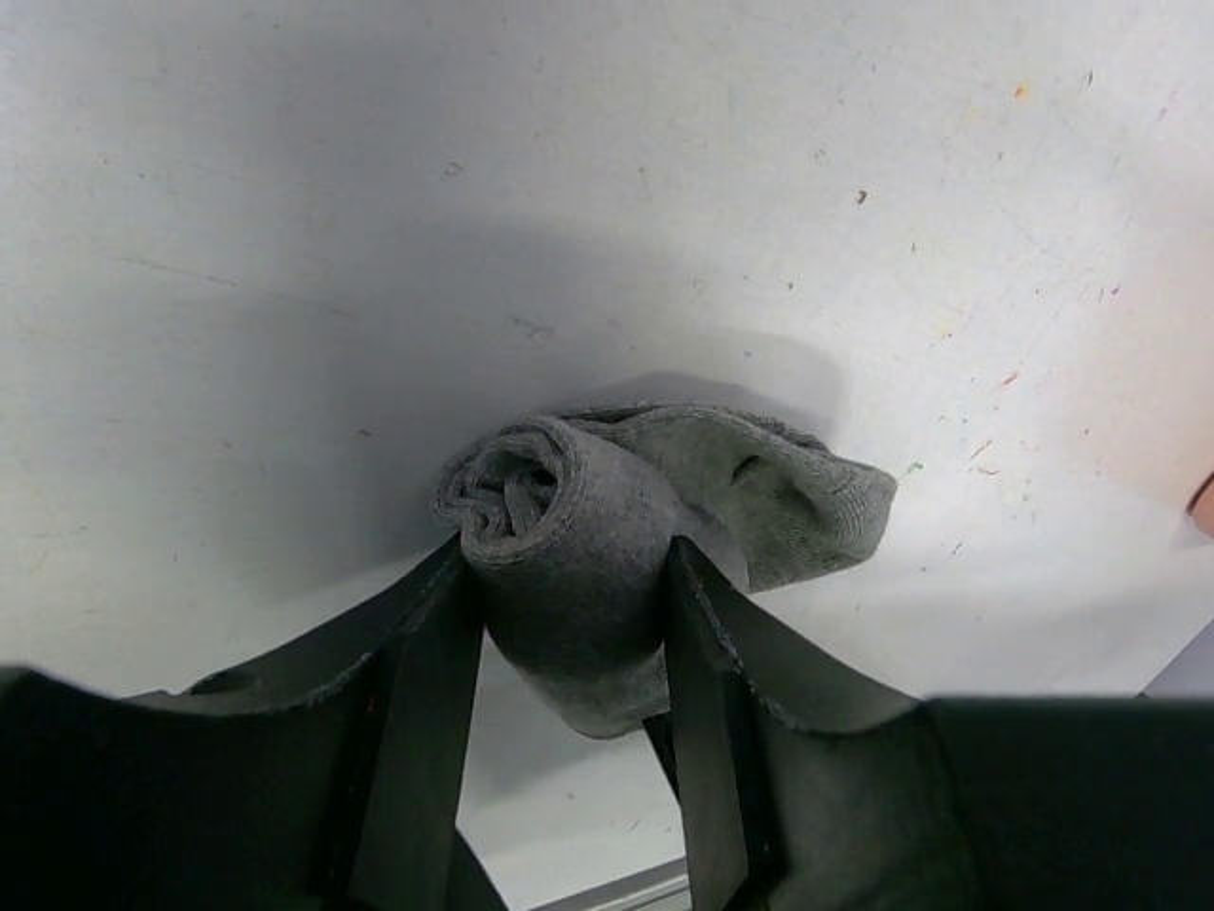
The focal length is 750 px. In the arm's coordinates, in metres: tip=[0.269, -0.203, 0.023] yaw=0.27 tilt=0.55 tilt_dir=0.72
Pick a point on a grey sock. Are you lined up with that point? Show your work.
Grey sock: pixel (645, 532)
Spot straight below the gripper: (574, 548)
Offset right in the picture ≈ 0.008 m
Offset up in the picture ≈ 0.012 m
Picture right, in the arm's axes = (cos(yaw), sin(yaw)) = (cos(0.27), sin(0.27)) = (0.964, 0.267)
Picture up, in the arm's axes = (-sin(yaw), cos(yaw)) = (-0.267, 0.964)
Move = offset right × picture right + offset up × picture up = 0.008 × (0.964, 0.267) + 0.012 × (-0.267, 0.964) = (0.005, 0.014) m
Goal = tip + move = (0.269, -0.203) + (0.005, 0.014) = (0.274, -0.189) m
Length of the move = √(0.005² + 0.014²) = 0.015 m
Lined up (within 0.02 m)? 0.015 < 0.02, so yes
